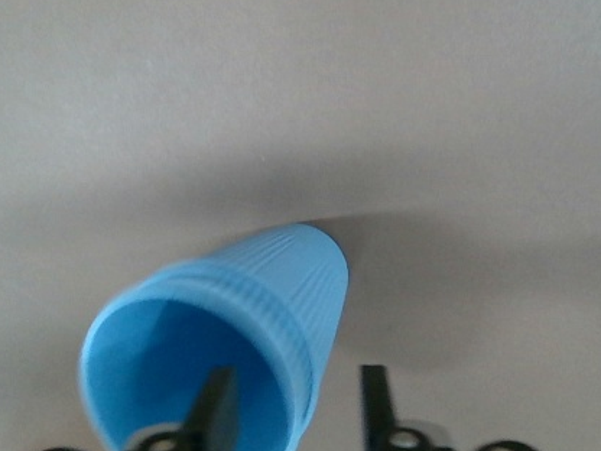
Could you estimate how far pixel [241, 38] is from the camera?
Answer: 11.1 inches
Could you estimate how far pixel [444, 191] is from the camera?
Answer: 10.7 inches
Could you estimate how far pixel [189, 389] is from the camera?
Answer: 8.4 inches
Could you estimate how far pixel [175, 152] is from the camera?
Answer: 12.2 inches
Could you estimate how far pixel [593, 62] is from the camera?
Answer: 9.4 inches
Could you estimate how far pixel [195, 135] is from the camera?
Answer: 11.9 inches
